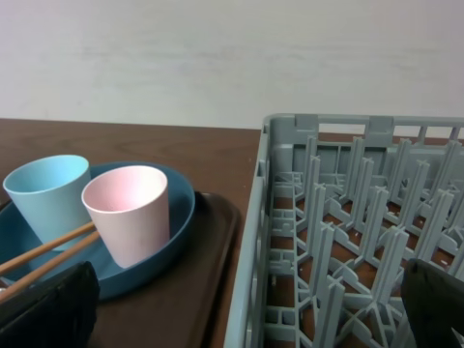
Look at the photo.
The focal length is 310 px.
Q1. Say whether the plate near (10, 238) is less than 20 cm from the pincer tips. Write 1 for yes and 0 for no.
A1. 0

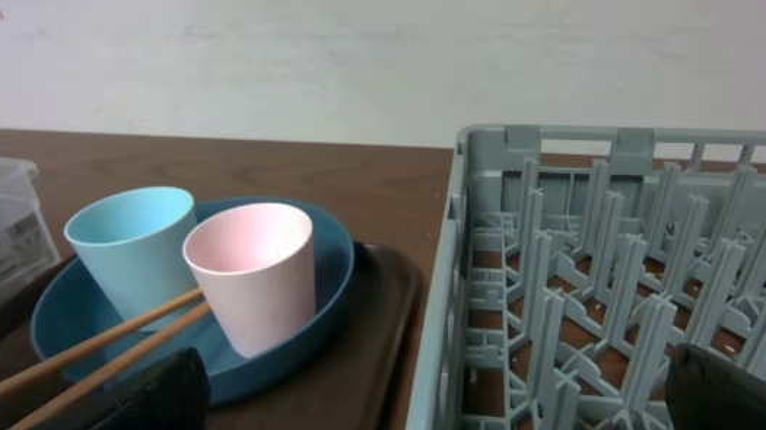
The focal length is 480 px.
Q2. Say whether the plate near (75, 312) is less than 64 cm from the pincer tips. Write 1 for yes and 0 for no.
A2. 1

